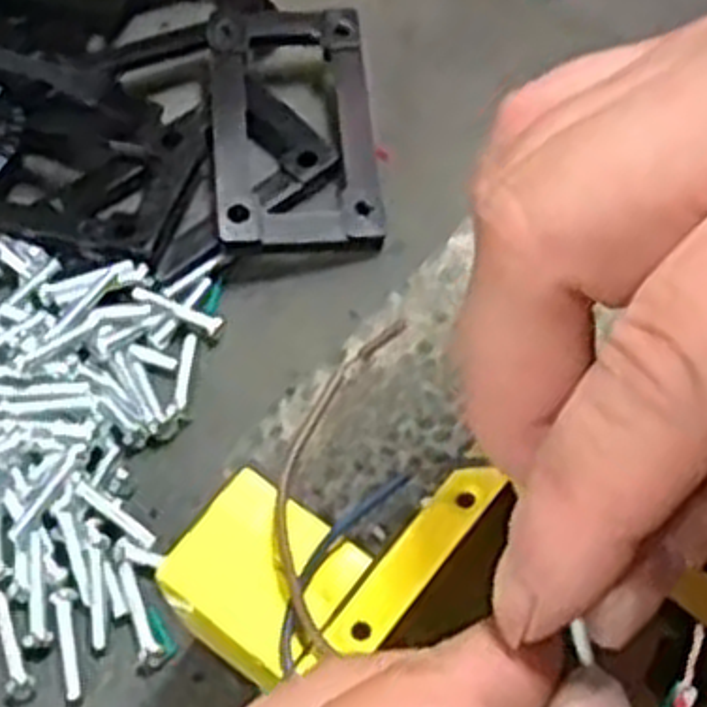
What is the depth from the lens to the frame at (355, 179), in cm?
33.5
